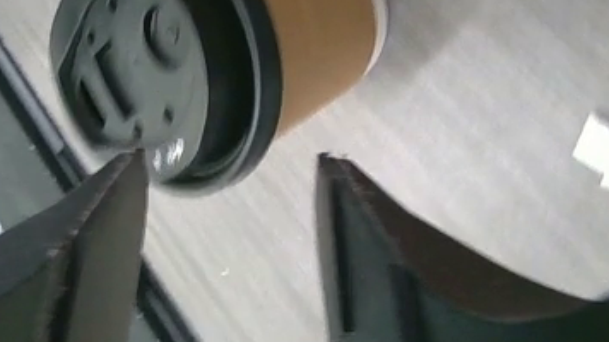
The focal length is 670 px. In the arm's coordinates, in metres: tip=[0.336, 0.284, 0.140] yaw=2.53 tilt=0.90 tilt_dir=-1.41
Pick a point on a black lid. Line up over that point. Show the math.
Black lid: pixel (163, 38)
Spot straight below the gripper: (465, 69)
Offset right in the image ≈ -0.049 m
Offset up in the image ≈ 0.019 m
Image right, in the arm's axes = (cos(yaw), sin(yaw)) = (cos(2.53), sin(2.53)) = (-0.819, 0.574)
Image up, in the arm's axes = (-sin(yaw), cos(yaw)) = (-0.574, -0.819)
Move = offset right · image right + offset up · image up = -0.049 · (-0.819, 0.574) + 0.019 · (-0.574, -0.819) = (0.029, -0.044) m
Target = tip + move = (0.336, 0.284) + (0.029, -0.044) = (0.365, 0.240) m
Distance to move = √(0.029² + (-0.044)²) = 0.053 m
Lined up already (within 0.02 m)? 0.053 ≥ 0.02, so no
